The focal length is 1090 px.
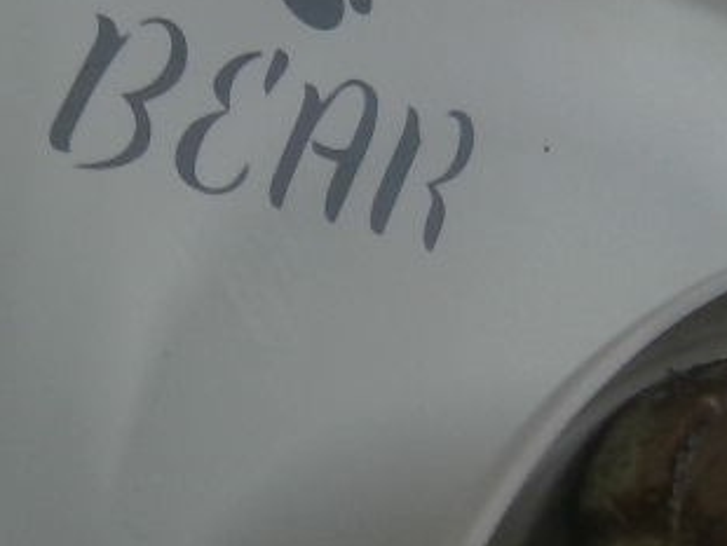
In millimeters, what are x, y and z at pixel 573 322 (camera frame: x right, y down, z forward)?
(43, 10, 229)

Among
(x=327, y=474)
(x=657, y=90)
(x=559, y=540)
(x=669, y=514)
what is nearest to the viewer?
(x=669, y=514)

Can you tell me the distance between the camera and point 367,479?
0.648 feet

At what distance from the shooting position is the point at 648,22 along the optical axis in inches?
10.21

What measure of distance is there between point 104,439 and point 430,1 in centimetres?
11.3

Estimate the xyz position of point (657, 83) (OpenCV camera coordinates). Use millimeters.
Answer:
(65, -42, 257)

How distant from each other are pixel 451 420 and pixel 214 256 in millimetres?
56

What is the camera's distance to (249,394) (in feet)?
0.623

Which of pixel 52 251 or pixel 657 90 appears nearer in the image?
pixel 52 251

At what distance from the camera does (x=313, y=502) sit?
191mm

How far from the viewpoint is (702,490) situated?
0.146 meters

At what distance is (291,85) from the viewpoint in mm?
208

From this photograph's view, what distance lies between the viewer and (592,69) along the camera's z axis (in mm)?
247

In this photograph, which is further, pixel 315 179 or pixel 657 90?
pixel 657 90

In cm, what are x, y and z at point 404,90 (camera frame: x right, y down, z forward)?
(0.8, -3.6, 22.1)

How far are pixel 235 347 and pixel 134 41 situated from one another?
5.7 centimetres

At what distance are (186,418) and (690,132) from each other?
140 millimetres

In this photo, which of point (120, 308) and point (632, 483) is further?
point (120, 308)

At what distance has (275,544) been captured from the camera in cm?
18.6

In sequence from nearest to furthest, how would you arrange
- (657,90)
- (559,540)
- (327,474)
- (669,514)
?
1. (669,514)
2. (559,540)
3. (327,474)
4. (657,90)

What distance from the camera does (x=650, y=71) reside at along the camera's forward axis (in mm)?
256
